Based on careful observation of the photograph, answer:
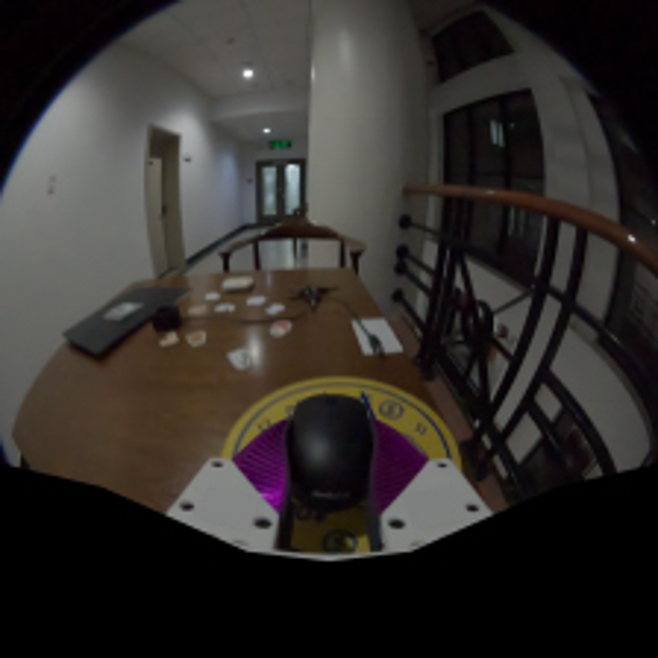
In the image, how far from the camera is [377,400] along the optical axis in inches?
10.63

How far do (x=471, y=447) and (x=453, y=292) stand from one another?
63.8 cm

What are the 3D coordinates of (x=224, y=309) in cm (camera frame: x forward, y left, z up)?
(46.9, 20.3, 3.5)

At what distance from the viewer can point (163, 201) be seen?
2.786m

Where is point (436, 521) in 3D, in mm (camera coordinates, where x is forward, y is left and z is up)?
(63, -37, -66)

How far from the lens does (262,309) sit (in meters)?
0.474

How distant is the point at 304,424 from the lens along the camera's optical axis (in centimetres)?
13.2

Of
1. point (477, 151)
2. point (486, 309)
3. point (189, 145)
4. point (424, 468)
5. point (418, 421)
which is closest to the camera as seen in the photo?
point (424, 468)

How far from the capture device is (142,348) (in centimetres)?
34.4

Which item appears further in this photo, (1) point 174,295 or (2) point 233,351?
(1) point 174,295

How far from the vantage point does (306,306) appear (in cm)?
48.7

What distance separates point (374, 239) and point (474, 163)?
453.3cm

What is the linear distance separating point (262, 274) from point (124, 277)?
229.7 cm

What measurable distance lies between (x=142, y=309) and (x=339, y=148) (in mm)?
1398

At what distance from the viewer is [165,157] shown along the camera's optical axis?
242.7 centimetres

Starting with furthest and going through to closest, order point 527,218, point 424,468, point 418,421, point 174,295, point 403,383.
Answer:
point 527,218
point 174,295
point 403,383
point 418,421
point 424,468

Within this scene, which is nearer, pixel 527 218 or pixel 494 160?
pixel 527 218

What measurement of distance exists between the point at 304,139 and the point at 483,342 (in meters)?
7.141

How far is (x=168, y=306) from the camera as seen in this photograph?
40.7 cm

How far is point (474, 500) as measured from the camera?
0.068m

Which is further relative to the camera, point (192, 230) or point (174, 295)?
point (192, 230)

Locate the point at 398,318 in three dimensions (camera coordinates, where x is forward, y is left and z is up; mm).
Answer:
(1743, -475, 65)

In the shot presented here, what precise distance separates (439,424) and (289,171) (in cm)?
734.4
